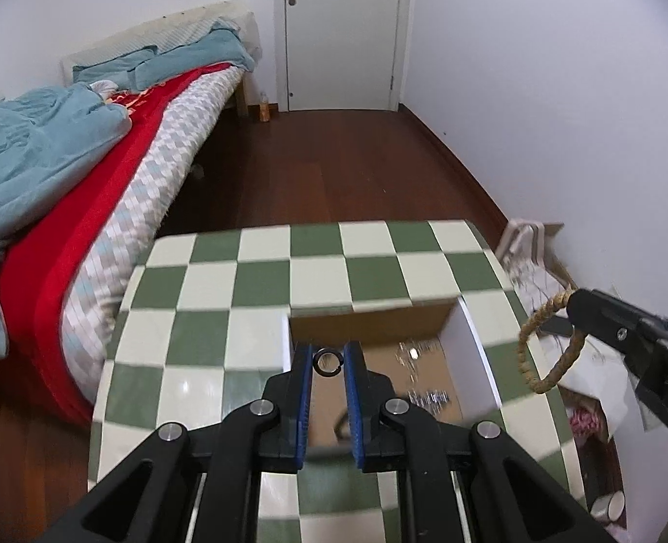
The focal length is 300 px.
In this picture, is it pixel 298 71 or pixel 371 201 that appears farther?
pixel 298 71

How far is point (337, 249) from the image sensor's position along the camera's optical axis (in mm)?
425

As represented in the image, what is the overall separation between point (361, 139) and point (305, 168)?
50.8 centimetres

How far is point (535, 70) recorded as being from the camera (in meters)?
0.714

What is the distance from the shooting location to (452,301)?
0.946 feet

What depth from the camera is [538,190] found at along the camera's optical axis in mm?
888

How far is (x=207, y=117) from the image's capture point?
88.7cm

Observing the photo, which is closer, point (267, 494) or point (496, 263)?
point (267, 494)

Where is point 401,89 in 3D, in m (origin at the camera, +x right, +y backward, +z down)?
(0.533, -1.979, -1.414)

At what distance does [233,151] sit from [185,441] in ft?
5.768

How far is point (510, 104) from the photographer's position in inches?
36.39

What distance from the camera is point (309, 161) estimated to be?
148.1cm

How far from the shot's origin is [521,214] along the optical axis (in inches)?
39.78

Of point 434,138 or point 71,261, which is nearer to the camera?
point 71,261

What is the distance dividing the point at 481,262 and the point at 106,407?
1.795 ft

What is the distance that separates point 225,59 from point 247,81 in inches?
18.39

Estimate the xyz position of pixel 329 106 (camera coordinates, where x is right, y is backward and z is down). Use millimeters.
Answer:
(-30, -2046, -1268)

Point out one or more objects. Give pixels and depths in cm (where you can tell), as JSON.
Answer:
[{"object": "open cardboard box", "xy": [372, 325], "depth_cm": 29.6}, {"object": "small black ring", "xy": [327, 362]}, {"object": "table", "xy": [236, 281], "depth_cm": 38.0}]
